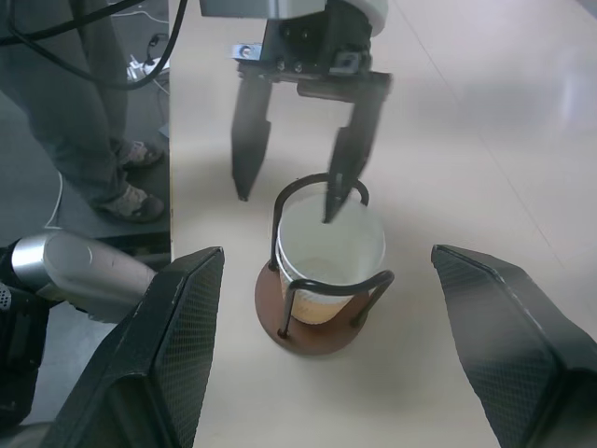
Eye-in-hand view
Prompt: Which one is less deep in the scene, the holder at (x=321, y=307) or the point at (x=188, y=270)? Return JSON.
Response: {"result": "point at (x=188, y=270)"}

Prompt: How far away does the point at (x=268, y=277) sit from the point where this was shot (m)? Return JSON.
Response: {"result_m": 0.335}

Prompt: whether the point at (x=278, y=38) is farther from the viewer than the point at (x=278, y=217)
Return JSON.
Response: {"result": false}

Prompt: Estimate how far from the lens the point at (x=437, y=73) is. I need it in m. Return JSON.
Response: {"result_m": 0.522}

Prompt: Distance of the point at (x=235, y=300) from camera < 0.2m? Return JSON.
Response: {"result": false}

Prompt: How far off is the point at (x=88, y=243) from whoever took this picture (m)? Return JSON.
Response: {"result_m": 0.466}

